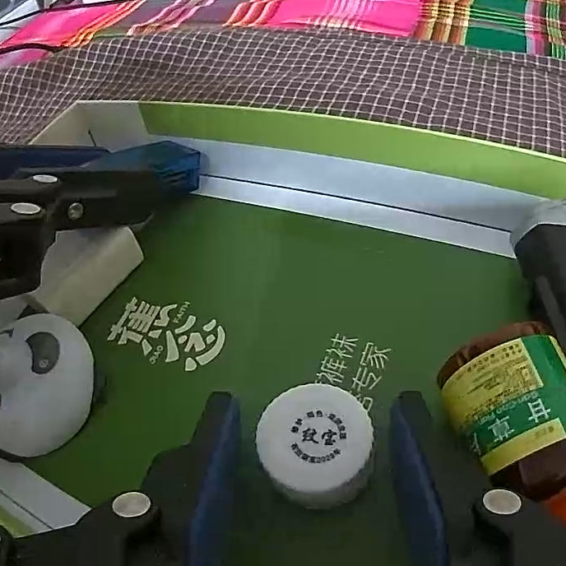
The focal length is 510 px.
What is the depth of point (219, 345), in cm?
14.7
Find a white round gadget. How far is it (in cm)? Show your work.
Position in the image: (315, 434)
Edge pixels: (256, 445), (372, 445)
Span in the image = 372 - 256 = 116 px
Actual span ~ 2.6 cm
Depth = focal length * actual span / span in the image = 510 * 2.6 / 116 = 11.4 cm
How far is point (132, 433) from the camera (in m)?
0.131
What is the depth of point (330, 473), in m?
0.102
